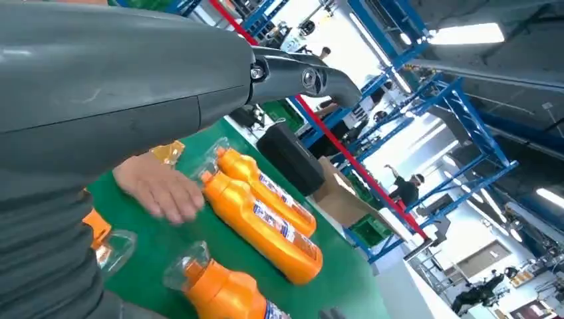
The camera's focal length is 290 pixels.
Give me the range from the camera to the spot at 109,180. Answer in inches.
About 13.9 in.

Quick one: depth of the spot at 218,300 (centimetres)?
Looks like 27.6 cm.

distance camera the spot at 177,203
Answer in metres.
Looks like 0.356 m.

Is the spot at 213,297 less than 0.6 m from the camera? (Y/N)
Y

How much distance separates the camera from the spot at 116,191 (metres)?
The spot at 116,191 sits about 0.351 m away.

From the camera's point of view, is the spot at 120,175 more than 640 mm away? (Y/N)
N

